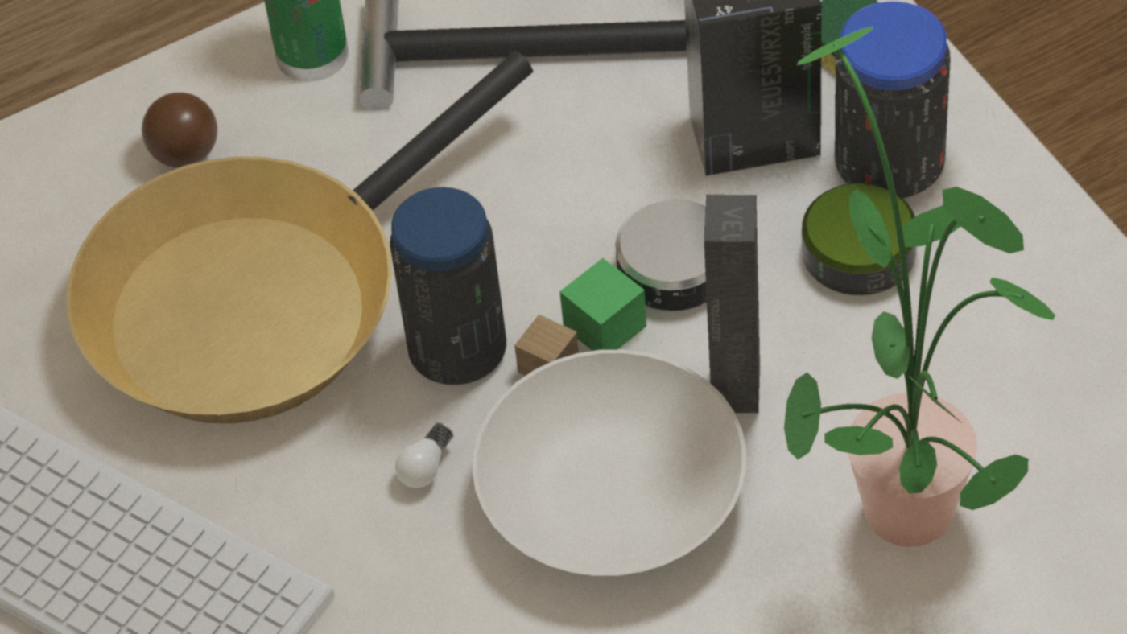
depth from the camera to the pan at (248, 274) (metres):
2.35
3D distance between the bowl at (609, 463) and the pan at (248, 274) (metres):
0.33
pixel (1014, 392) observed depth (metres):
2.25
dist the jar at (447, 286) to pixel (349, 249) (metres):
0.19
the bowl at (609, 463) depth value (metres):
2.23
